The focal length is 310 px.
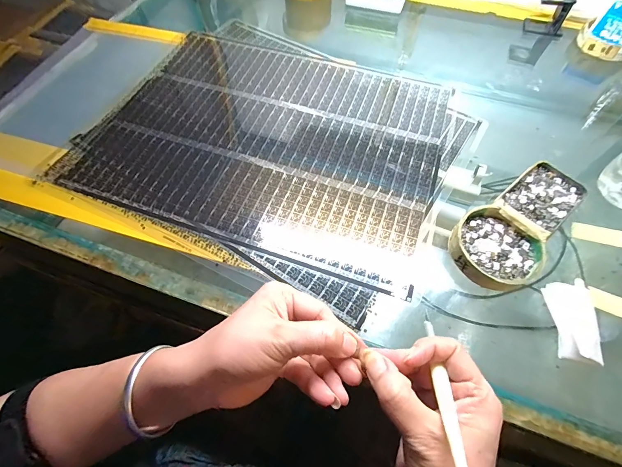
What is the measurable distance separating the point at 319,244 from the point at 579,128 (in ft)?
2.195

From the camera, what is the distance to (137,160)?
0.384 meters

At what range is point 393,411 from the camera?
0.584ft

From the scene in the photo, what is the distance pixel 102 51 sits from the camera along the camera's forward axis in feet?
1.718

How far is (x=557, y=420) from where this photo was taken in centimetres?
25.4

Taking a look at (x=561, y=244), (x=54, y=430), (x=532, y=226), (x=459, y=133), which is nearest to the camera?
(x=54, y=430)

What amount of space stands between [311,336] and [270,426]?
34.6cm

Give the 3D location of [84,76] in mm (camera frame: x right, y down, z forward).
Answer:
(-380, -263, 524)

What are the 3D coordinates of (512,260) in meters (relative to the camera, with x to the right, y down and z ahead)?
(0.196, 0.026, 0.304)

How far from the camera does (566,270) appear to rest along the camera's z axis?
1.595 ft

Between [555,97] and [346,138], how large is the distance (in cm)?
55.3

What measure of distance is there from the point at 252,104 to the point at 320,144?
0.119 meters

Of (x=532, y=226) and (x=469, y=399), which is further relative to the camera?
(x=532, y=226)

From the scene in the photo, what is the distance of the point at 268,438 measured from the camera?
17.60 inches

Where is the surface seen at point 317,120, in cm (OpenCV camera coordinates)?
(0.8, -14.9, 41.2)

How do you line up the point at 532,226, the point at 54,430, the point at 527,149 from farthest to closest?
the point at 527,149, the point at 532,226, the point at 54,430

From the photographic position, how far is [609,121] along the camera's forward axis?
62.3 cm

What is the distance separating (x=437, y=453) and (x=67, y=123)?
2.273 feet

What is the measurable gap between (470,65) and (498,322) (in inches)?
21.01

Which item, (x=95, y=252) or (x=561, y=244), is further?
(x=561, y=244)

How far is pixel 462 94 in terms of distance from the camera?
2.339 ft

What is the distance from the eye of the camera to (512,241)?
0.313 meters

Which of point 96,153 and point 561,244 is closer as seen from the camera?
point 96,153
